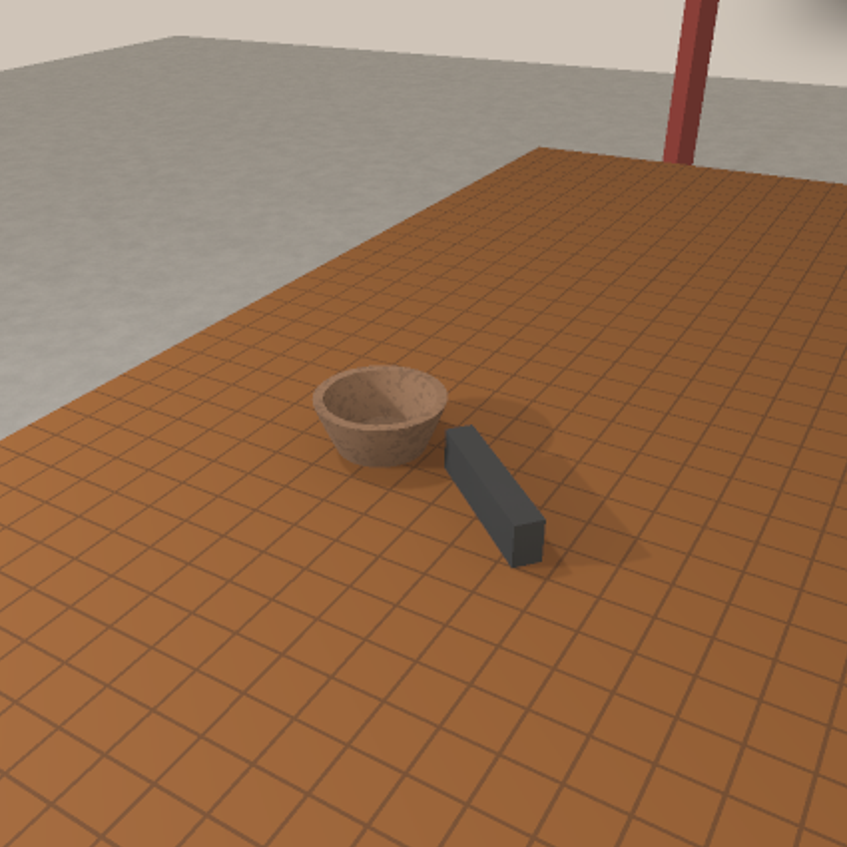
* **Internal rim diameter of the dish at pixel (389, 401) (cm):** 5
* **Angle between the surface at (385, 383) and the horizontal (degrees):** 70
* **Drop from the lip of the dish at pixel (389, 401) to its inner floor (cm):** 2
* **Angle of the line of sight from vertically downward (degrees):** 60
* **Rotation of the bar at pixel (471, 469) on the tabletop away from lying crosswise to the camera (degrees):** 71
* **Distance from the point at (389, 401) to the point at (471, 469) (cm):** 8
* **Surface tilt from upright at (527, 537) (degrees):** 0
